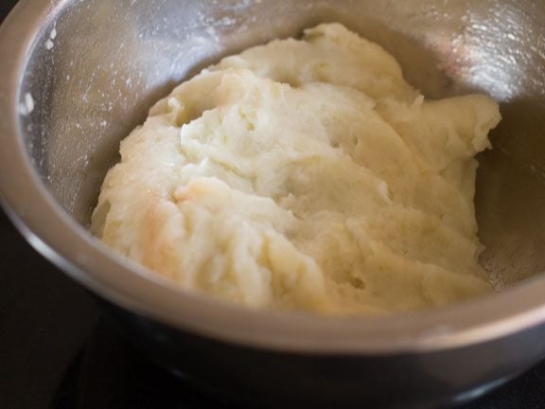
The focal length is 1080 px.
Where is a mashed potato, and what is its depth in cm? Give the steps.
Location: (305, 183)
Endpoints: (106, 177), (472, 186)
Span in pixels = √((472 - 106)² + (186 - 177)²) = 366 px
Physical span ≈ 14.0 cm
Depth = focal length · physical span / span in pixels = 1080 · 14.0 / 366 = 41.3 cm
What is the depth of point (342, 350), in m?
0.294
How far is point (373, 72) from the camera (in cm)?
46.4
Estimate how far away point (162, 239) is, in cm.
36.6
